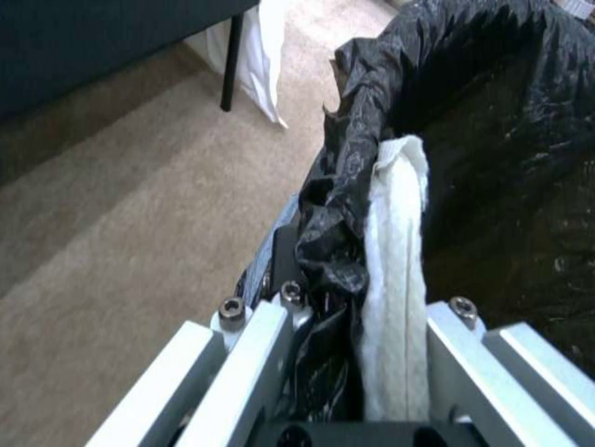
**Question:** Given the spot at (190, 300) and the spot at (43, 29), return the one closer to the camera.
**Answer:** the spot at (43, 29)

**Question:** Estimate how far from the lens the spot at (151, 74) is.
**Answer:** about 69.8 centimeters

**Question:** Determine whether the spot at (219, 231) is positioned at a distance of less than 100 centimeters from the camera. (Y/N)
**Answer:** Y

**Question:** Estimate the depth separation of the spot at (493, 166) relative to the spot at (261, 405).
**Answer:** about 12.0 centimeters

